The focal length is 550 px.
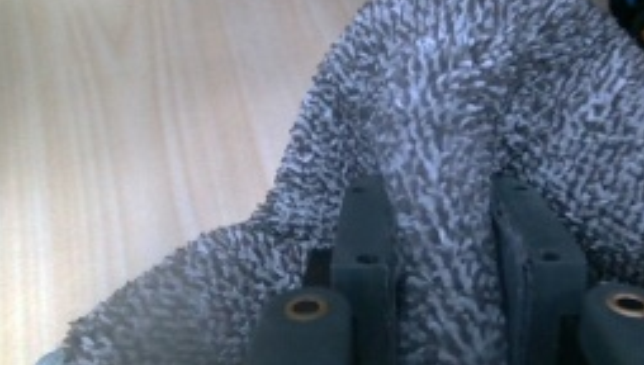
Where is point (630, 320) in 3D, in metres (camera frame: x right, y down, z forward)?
(0.035, 0.016, 0.058)

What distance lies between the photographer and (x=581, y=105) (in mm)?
85

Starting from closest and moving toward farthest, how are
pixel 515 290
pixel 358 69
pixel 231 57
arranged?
pixel 515 290, pixel 358 69, pixel 231 57

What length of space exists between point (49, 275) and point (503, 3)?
147mm

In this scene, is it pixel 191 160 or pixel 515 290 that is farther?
pixel 191 160

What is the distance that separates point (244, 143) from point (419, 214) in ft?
0.300

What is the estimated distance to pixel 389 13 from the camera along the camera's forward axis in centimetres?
9.6

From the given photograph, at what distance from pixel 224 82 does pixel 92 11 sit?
7.2cm

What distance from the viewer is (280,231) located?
0.326 feet

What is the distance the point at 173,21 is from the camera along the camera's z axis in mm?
195

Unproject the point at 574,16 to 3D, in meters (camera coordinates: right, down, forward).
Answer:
(0.042, -0.028, 0.088)

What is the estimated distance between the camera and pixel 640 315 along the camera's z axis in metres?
0.058

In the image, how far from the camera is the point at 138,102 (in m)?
0.185

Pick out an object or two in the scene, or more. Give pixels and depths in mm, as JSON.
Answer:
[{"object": "speckled grey cloth", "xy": [510, 122], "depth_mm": 87}]

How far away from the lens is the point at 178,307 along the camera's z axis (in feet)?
0.294

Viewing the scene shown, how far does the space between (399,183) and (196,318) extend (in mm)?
38

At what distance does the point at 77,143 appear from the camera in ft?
0.616

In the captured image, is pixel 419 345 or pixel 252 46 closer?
pixel 419 345
